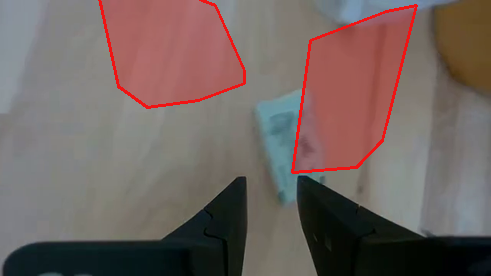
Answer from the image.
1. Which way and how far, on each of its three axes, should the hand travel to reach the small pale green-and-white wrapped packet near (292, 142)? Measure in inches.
right 0.6; up 0.2; forward 1.6
